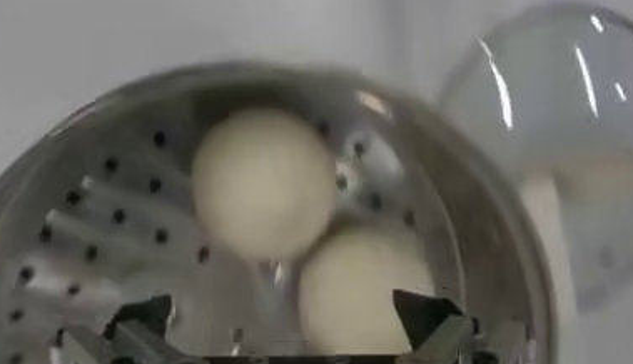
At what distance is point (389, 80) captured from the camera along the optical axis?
1.581 ft

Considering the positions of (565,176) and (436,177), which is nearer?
(436,177)

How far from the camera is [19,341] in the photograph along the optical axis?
27.1 centimetres

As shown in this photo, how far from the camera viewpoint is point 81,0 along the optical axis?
0.39 m

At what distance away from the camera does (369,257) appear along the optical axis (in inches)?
11.80

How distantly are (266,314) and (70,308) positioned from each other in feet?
0.35

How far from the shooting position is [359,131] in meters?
0.31

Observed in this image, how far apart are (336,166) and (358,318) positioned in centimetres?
8.3

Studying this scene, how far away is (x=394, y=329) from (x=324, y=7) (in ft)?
0.90

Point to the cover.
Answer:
(592, 146)

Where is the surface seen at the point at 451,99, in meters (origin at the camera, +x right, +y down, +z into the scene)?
(0.117, -0.073, 0.498)

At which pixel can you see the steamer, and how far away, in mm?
[57,262], 271 mm

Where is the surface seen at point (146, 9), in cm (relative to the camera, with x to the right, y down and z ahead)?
(-13.0, -13.2, 40.8)

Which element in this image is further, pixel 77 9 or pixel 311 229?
pixel 77 9

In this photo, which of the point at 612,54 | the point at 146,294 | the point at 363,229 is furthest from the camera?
the point at 612,54

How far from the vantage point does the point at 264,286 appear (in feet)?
1.02

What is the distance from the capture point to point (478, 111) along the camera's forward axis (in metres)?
0.51

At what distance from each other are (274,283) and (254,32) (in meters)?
0.22

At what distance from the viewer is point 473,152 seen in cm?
25.2
